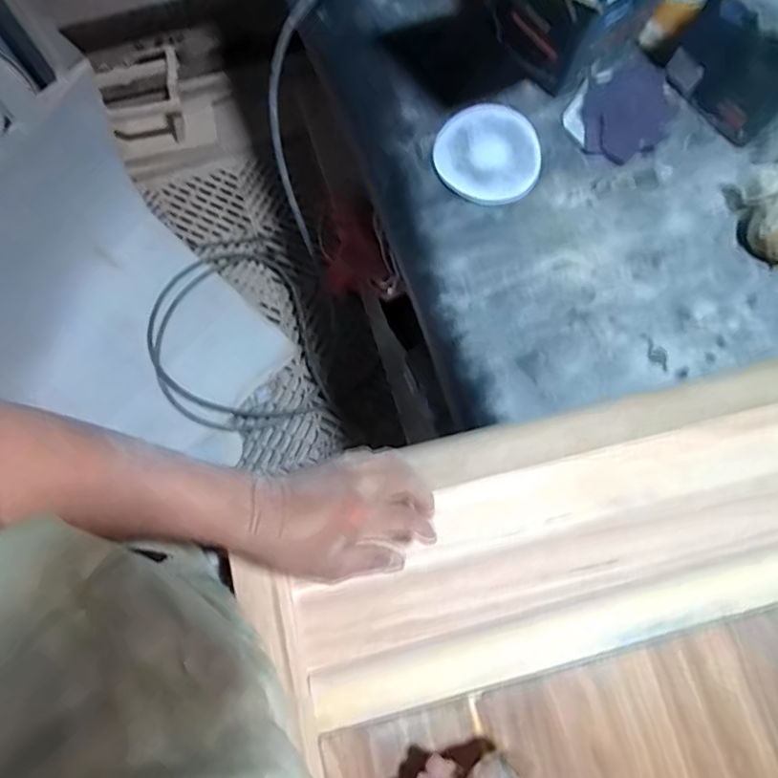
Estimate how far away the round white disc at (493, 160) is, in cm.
58.4
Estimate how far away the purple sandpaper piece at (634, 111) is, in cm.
60.8
